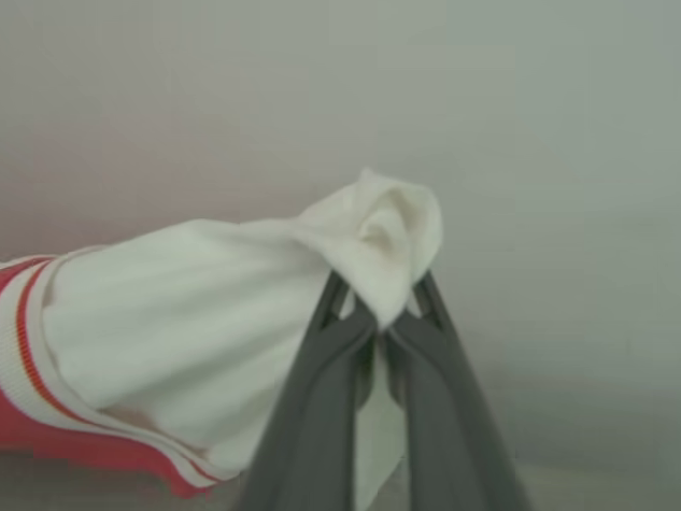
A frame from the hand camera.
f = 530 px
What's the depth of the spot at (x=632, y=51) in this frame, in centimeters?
approximately 23.2 centimeters
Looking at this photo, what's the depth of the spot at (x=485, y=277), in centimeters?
approximately 33.5 centimeters
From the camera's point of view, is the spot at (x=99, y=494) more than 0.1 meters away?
yes
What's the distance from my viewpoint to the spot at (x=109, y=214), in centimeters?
approximately 34.3 centimeters
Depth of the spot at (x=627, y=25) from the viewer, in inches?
approximately 8.9 inches
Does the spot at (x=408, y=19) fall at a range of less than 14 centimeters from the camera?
no
